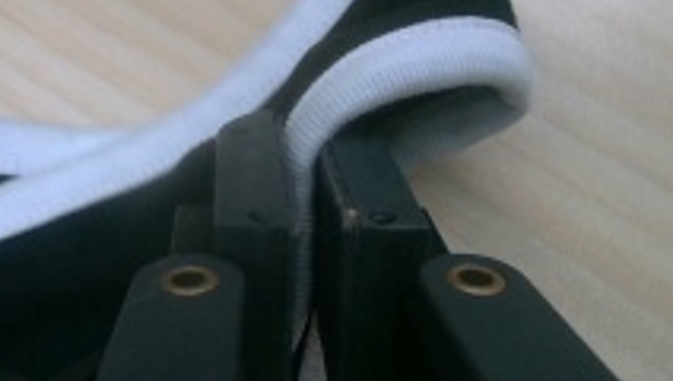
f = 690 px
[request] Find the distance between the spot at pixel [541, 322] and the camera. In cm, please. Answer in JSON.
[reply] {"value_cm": 6.9}
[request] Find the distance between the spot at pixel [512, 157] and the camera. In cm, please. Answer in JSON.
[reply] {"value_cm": 14.2}
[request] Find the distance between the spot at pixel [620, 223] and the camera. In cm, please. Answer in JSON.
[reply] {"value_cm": 13.8}
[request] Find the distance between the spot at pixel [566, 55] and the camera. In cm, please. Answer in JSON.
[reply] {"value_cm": 15.4}
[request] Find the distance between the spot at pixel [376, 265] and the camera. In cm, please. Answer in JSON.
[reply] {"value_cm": 7.9}
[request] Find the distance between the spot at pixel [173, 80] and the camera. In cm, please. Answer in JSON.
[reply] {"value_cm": 14.1}
